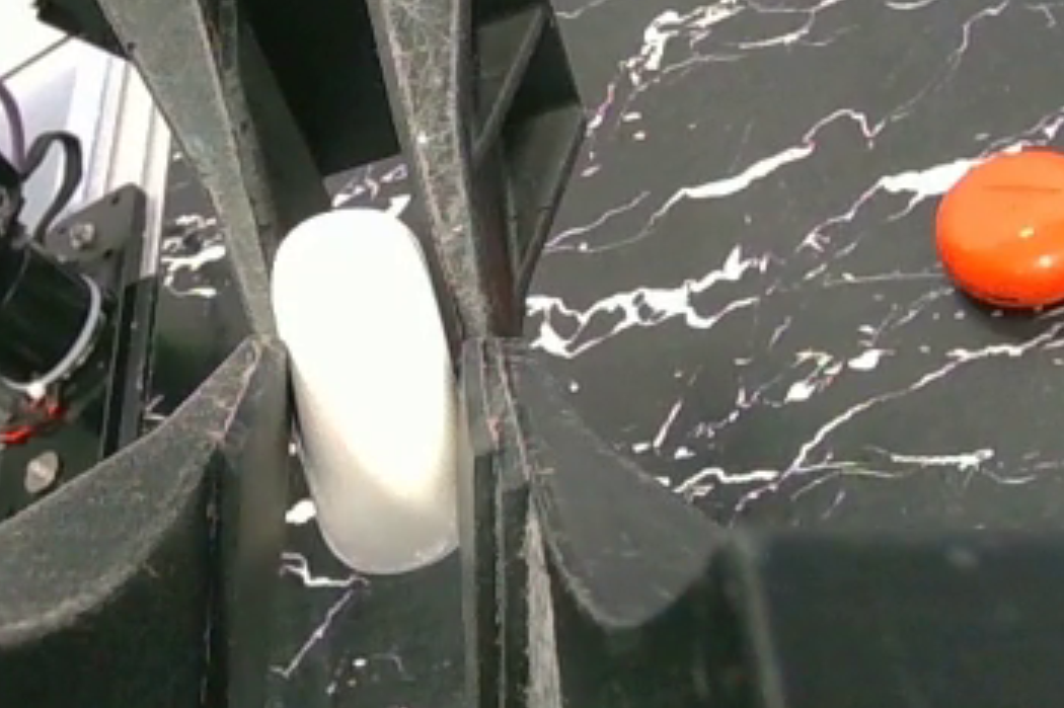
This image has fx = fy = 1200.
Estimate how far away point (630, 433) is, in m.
0.399
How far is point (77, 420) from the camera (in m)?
0.560
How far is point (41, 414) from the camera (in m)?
0.575
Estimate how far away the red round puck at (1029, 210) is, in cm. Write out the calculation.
True size ≈ 5.0 cm
Opposite edges: (1029, 147), (1029, 311)
Size in the image = 311 - 147 = 164 px
Distance = focal length × true size / size in the image = 1200 × 5.0 / 164 = 36.6 cm
